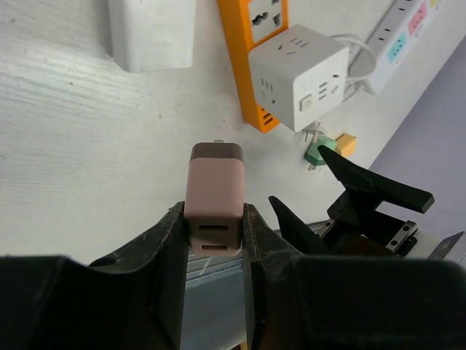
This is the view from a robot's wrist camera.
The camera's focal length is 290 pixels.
The distance between the lens and the orange power strip is 0.229 m.
Width-wise, the white square socket adapter at (298, 67) comes in at 0.089 m.
